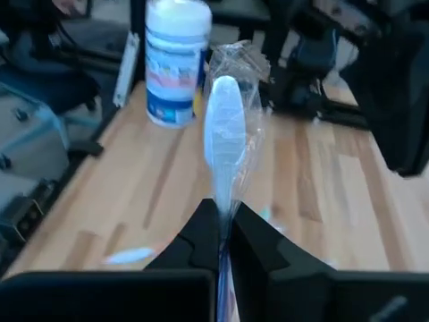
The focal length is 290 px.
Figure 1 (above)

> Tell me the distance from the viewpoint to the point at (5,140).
About 158.6 cm.
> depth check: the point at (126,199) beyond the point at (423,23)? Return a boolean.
True
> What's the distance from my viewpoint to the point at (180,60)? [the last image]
About 47.8 cm.
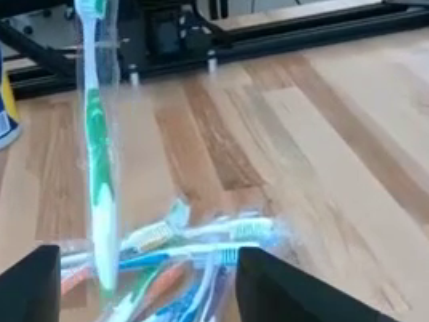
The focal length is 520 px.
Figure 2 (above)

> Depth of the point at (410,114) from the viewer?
About 60.0 cm.
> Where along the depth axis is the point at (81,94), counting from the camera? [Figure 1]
About 122.0 cm.
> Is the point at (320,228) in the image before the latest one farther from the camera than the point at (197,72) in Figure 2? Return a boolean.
False
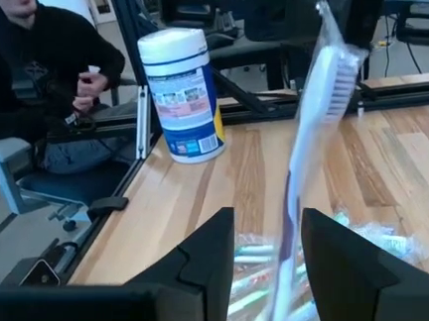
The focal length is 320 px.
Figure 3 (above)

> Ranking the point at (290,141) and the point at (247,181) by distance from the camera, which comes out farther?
The point at (290,141).
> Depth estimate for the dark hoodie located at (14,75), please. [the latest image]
About 68.4 cm.
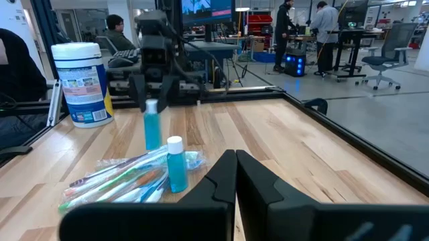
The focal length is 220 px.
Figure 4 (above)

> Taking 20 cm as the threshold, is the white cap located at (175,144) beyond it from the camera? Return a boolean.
True
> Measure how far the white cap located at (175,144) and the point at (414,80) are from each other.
About 647.0 cm.
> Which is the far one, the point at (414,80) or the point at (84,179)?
The point at (414,80).
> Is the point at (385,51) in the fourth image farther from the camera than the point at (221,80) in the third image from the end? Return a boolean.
True
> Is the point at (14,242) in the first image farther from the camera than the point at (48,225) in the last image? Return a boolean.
True
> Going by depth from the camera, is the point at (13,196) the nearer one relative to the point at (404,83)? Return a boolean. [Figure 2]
True
